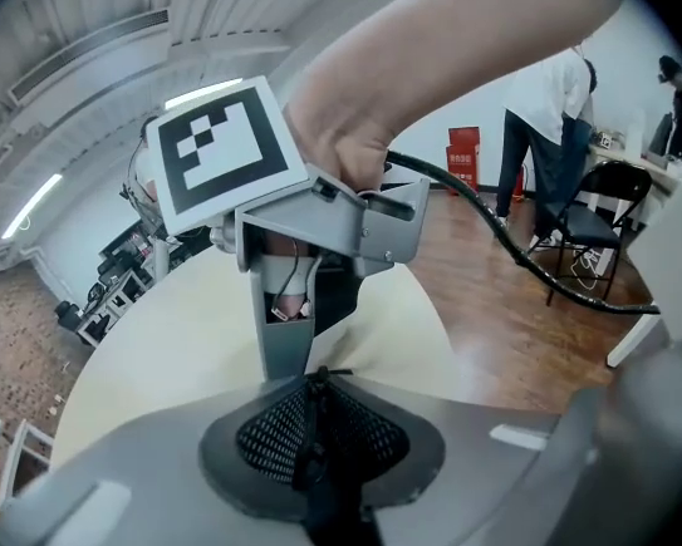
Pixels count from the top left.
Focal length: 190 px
Prompt: Tell me which of the point at x=477, y=255 and the point at x=441, y=196 sits nearer to the lens.
(A) the point at x=441, y=196
(B) the point at x=477, y=255
Response: B

Prompt: Checking: how far is the point at x=457, y=343 from the point at x=441, y=196?
(A) 62 cm
(B) 202 cm
(C) 112 cm
Response: B

Prompt: farther from camera: the point at x=457, y=343 or the point at x=452, y=142?
(A) the point at x=457, y=343
(B) the point at x=452, y=142
Response: B

Prompt: distance the point at x=238, y=289 and the point at x=477, y=255
(A) 153 cm
(B) 81 cm
Response: A

